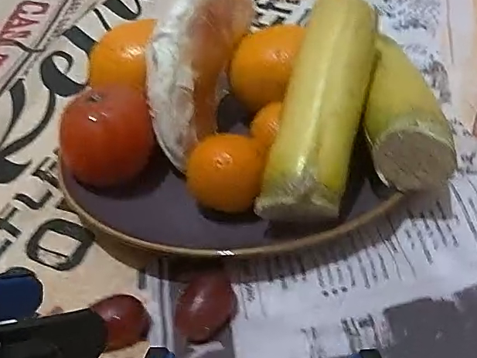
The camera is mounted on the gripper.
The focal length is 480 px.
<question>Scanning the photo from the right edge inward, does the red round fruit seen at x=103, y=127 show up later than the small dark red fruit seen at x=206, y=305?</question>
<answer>yes</answer>
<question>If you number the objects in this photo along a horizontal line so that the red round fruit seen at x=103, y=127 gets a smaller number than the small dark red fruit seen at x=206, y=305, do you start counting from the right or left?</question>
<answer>left</answer>
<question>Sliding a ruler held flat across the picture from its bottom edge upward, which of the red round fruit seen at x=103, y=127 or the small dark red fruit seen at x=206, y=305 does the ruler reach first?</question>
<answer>the small dark red fruit</answer>
